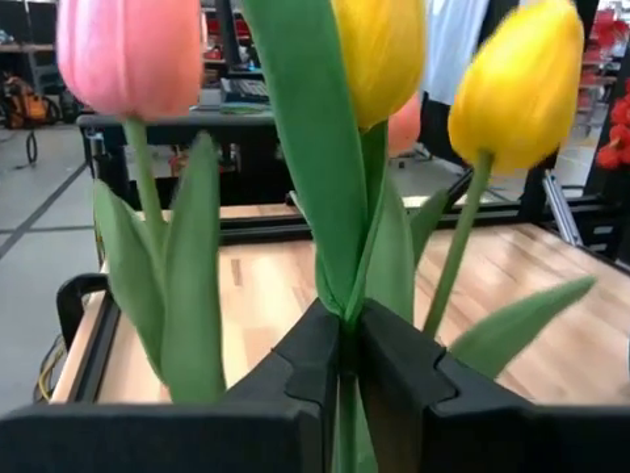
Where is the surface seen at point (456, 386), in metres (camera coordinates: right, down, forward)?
(0.021, 0.022, 0.062)

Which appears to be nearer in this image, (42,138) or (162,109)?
(162,109)

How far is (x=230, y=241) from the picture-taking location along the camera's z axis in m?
0.690

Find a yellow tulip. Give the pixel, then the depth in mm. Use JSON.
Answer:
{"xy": [378, 47], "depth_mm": 89}

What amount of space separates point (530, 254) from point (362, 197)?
2.300 ft

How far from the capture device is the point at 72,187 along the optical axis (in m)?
3.416

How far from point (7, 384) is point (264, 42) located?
1886mm

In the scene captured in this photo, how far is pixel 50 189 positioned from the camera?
3322mm

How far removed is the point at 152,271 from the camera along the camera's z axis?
5.09 inches

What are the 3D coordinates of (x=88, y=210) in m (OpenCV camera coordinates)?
(-1.615, -0.183, 2.990)

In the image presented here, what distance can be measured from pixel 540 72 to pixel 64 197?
3.664m

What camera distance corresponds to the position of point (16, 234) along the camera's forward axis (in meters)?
2.586

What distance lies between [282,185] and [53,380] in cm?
119.5

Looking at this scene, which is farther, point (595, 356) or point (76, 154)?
point (76, 154)

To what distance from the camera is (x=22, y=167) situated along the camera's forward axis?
12.456 feet

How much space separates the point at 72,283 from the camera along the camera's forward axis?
500mm

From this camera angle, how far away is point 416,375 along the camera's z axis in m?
0.066

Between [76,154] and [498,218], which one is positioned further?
[76,154]
